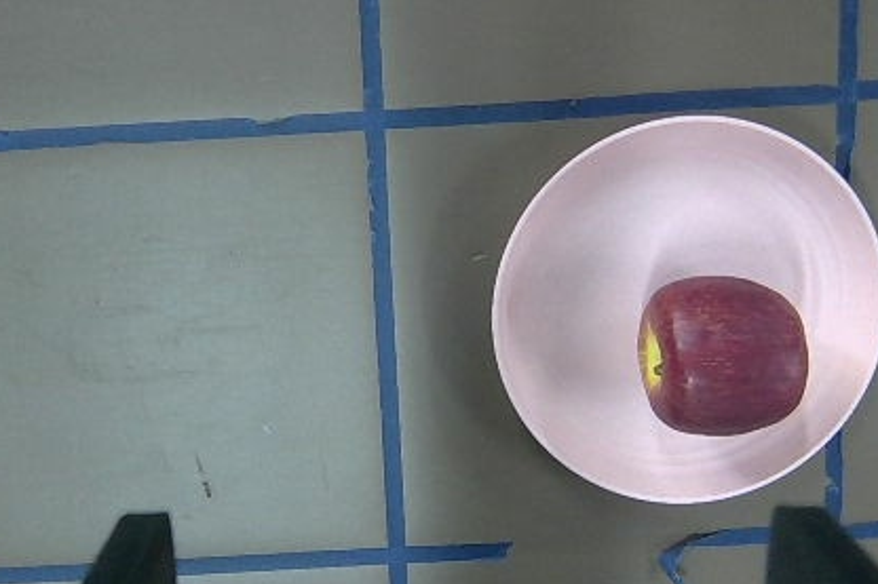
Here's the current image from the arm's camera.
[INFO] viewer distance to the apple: 44.2 cm
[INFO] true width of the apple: 7.4 cm
